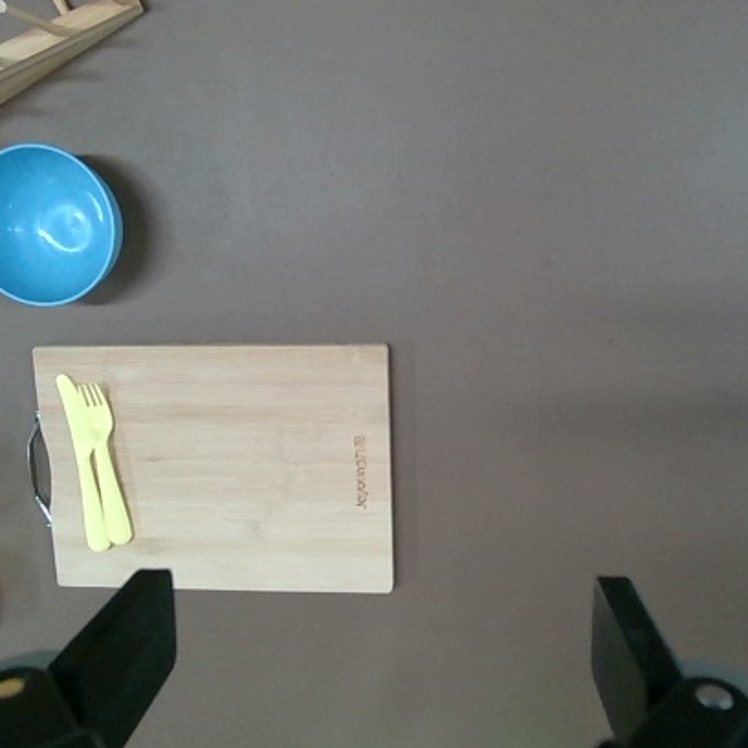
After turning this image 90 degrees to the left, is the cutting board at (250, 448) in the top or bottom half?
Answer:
Bottom
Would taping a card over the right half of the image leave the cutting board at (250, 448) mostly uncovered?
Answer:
Yes
